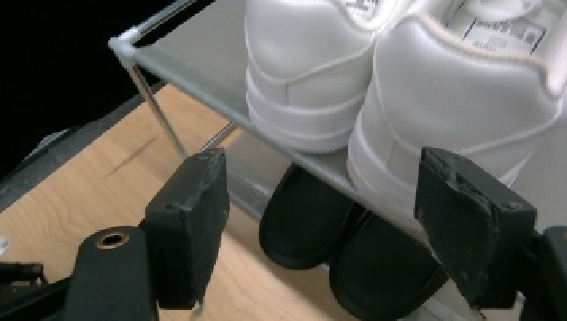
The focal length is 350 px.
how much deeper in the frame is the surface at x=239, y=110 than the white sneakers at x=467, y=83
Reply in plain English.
Looks like 11.3 centimeters.
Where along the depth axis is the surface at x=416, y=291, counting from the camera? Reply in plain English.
31.6 centimeters, roughly.
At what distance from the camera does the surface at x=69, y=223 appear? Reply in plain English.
The camera is 44.3 centimeters from the surface at x=69, y=223.
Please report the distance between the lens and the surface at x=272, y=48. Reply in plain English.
Around 16.5 centimeters.
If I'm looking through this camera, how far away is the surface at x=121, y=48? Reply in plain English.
The depth is 30.8 centimeters.
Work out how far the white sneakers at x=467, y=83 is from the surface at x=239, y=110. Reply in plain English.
Roughly 15.0 centimeters.
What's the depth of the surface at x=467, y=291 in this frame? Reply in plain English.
Depth: 7.4 centimeters.
